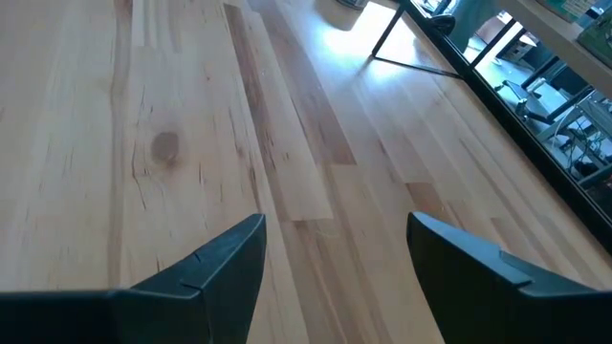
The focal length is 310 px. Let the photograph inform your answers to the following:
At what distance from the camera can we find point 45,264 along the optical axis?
0.454 ft

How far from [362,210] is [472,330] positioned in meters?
0.17

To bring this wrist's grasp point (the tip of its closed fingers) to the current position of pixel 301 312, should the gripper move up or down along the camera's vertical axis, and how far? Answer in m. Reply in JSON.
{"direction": "down", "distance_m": 0.059}

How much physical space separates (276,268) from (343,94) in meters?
0.22

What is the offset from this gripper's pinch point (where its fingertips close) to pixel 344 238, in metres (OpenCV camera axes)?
(0.012, 0.027, 0.109)

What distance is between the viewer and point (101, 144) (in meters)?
0.18

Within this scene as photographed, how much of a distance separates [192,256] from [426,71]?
502 mm

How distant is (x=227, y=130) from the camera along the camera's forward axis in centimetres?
23.4

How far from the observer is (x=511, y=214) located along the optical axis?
13.08 inches

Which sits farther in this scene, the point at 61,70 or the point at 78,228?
the point at 61,70

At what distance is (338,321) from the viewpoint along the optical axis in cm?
18.0

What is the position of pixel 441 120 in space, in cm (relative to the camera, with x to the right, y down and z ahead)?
(16.5, -6.8, 39.9)

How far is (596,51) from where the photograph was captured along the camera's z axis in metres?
0.23

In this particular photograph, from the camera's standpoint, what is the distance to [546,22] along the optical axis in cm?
26.4

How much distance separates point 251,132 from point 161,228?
103 mm

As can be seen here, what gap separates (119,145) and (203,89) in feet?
0.28

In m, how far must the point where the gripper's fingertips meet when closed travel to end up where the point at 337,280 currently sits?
0.10

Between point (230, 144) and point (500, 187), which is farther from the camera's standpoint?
point (500, 187)

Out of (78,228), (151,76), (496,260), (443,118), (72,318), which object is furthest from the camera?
(443,118)

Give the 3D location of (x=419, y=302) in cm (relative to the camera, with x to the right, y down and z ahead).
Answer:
(7.3, 8.8, 21.2)

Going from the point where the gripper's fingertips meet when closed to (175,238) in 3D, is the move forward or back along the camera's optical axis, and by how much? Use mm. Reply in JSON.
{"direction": "forward", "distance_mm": 60}

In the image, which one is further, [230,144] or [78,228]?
[230,144]

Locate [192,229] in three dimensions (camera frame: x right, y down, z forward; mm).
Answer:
(-68, 32, 177)

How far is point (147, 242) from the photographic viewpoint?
16.2cm

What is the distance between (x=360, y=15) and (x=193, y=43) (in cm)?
33.4

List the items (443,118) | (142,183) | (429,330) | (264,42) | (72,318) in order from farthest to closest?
(443,118), (264,42), (429,330), (142,183), (72,318)

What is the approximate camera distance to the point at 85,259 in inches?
5.75
